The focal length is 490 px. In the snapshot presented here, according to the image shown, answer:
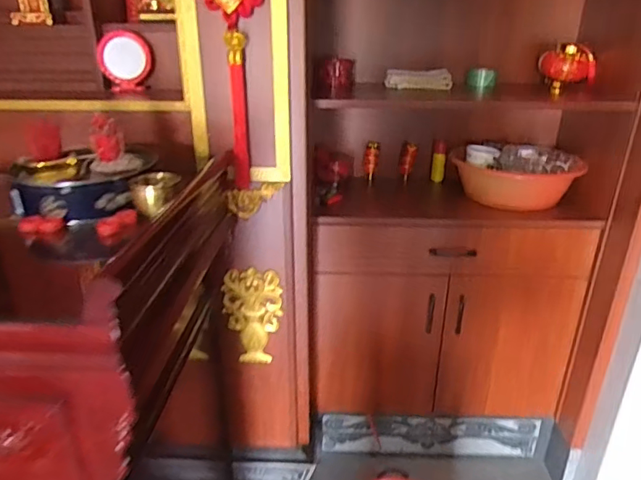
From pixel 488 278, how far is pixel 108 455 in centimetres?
109.2

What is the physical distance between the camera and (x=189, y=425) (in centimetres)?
142.9

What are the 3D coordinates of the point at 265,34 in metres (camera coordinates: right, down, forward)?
(-0.114, -0.423, 1.016)

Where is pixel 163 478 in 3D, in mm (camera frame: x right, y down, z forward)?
(-444, 674, 1385)

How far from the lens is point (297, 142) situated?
1.121 meters

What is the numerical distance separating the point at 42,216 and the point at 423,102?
1.154 metres

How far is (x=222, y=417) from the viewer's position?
142.0cm

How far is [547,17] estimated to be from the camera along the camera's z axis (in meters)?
1.552

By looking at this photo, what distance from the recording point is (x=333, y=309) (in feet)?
4.784

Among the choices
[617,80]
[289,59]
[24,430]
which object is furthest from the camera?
[617,80]

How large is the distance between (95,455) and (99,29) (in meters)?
1.030

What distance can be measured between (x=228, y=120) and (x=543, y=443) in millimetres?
1426

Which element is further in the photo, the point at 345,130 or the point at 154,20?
the point at 345,130

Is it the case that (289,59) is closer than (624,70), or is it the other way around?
(289,59)

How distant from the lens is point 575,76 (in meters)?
1.399

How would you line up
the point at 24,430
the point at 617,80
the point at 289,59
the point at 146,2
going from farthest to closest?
the point at 617,80
the point at 146,2
the point at 289,59
the point at 24,430

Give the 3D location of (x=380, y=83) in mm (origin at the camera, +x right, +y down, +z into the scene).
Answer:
(188, -495, 1560)

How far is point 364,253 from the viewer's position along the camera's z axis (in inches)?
54.89

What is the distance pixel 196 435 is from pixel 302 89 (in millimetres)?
1024

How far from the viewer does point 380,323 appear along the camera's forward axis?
4.864 ft

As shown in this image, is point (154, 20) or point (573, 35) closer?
point (154, 20)

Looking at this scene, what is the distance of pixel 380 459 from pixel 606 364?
80.6 cm

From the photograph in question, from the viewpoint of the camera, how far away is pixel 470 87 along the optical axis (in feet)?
5.044
